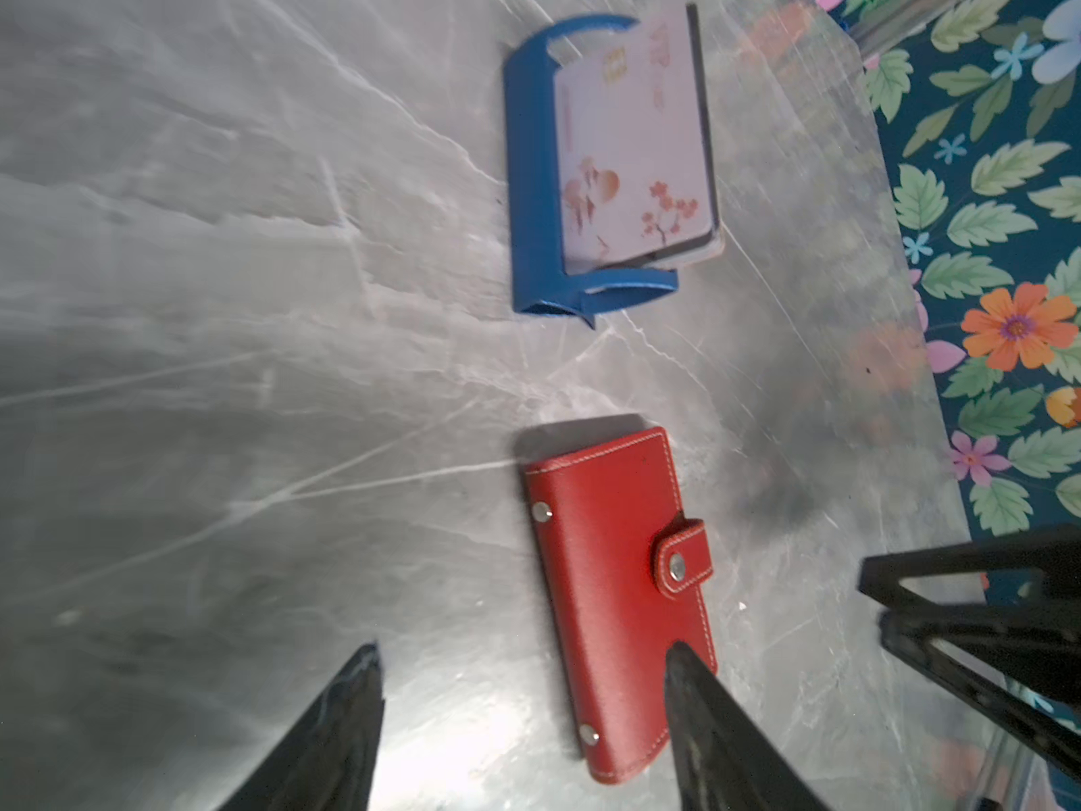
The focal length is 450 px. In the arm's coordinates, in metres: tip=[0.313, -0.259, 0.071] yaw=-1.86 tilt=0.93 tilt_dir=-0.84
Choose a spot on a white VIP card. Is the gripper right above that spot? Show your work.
White VIP card: pixel (628, 94)
Going straight down, the gripper lands at: (432, 627)
Offset right in the picture ≈ 0.042 m
Offset up in the picture ≈ 0.173 m
Picture right, in the arm's axes = (cos(yaw), sin(yaw)) = (cos(-1.86), sin(-1.86)) = (-0.285, -0.958)
Picture up, in the arm's axes = (-sin(yaw), cos(yaw)) = (0.958, -0.285)
Move = offset right × picture right + offset up × picture up = 0.042 × (-0.285, -0.958) + 0.173 × (0.958, -0.285) = (0.154, -0.090) m
Target = tip + move = (0.313, -0.259) + (0.154, -0.090) = (0.467, -0.349) m
Distance to move = √(0.154² + (-0.090)²) = 0.178 m
Lined up (within 0.02 m)? 0.178 ≥ 0.02, so no
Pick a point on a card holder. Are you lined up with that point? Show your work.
Card holder: pixel (623, 550)
Going straight down, the gripper lands at: (432, 627)
Offset right in the picture ≈ 0.065 m
Offset up in the picture ≈ 0.021 m
Picture right, in the arm's axes = (cos(yaw), sin(yaw)) = (cos(-1.86), sin(-1.86)) = (-0.285, -0.958)
Picture up, in the arm's axes = (-sin(yaw), cos(yaw)) = (0.958, -0.285)
Move = offset right × picture right + offset up × picture up = 0.065 × (-0.285, -0.958) + 0.021 × (0.958, -0.285) = (0.002, -0.068) m
Target = tip + move = (0.313, -0.259) + (0.002, -0.068) = (0.315, -0.327) m
Distance to move = √(0.002² + (-0.068)²) = 0.068 m
Lined up (within 0.02 m)? 0.068 ≥ 0.02, so no
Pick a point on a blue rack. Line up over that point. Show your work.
Blue rack: pixel (534, 71)
Going straight down, the gripper lands at: (432, 627)
Offset right in the picture ≈ 0.018 m
Offset up in the picture ≈ 0.194 m
Picture right, in the arm's axes = (cos(yaw), sin(yaw)) = (cos(-1.86), sin(-1.86)) = (-0.285, -0.958)
Picture up, in the arm's axes = (-sin(yaw), cos(yaw)) = (0.958, -0.285)
Move = offset right × picture right + offset up × picture up = 0.018 × (-0.285, -0.958) + 0.194 × (0.958, -0.285) = (0.181, -0.073) m
Target = tip + move = (0.313, -0.259) + (0.181, -0.073) = (0.494, -0.332) m
Distance to move = √(0.181² + (-0.073)²) = 0.195 m
Lined up already (within 0.02 m)? 0.195 ≥ 0.02, so no
